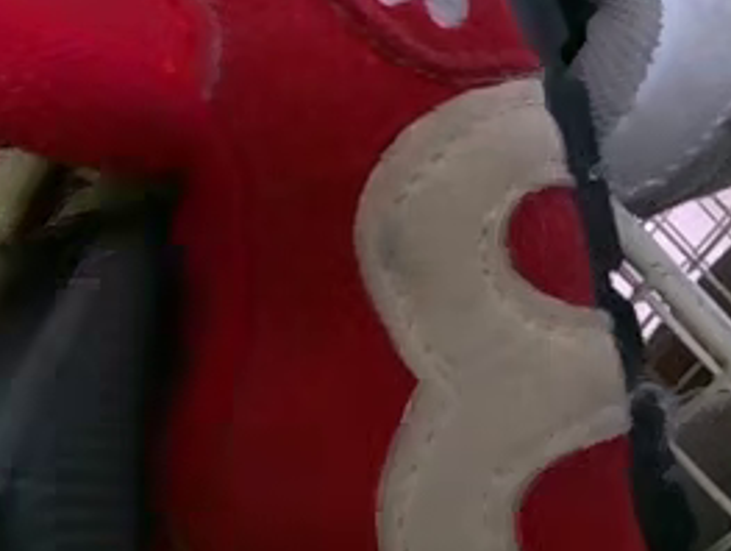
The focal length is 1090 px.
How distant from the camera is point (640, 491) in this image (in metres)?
0.092

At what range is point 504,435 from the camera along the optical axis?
8.8cm

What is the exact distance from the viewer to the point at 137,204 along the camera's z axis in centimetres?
8.9

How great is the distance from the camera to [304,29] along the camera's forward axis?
0.086 m

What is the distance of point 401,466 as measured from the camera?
0.286 feet

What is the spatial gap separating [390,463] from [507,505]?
1.0 cm

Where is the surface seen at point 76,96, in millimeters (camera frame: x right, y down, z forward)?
(-21, -13, 80)

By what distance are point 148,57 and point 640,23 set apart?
2.43 inches

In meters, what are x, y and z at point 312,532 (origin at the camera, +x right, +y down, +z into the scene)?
(-0.004, 0.020, 0.087)

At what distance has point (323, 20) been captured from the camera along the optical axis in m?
0.087

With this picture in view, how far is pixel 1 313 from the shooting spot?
0.078 m

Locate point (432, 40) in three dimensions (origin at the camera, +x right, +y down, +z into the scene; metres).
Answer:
(0.005, -0.019, 0.088)

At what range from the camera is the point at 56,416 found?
7.0 cm

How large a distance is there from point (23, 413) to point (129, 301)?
0.018 meters

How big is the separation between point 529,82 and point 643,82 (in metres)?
0.036

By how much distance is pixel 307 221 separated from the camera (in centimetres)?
8.6
